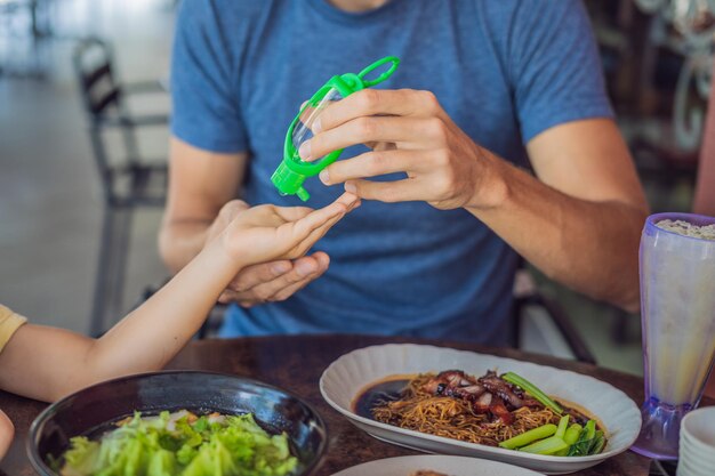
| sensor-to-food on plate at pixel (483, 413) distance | 1131 mm. |
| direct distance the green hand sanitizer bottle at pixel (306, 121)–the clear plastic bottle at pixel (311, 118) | 7 mm. |
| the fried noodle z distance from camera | 1120 mm. |
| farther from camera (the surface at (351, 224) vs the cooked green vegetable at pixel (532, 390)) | The surface at (351, 224). |
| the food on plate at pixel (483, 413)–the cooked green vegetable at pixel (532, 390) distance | 53 mm. |
